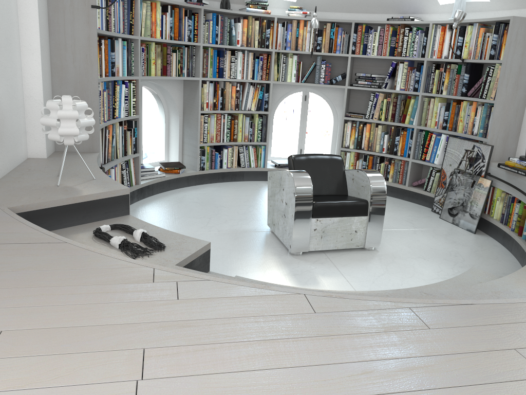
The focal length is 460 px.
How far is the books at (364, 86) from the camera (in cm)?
569.4
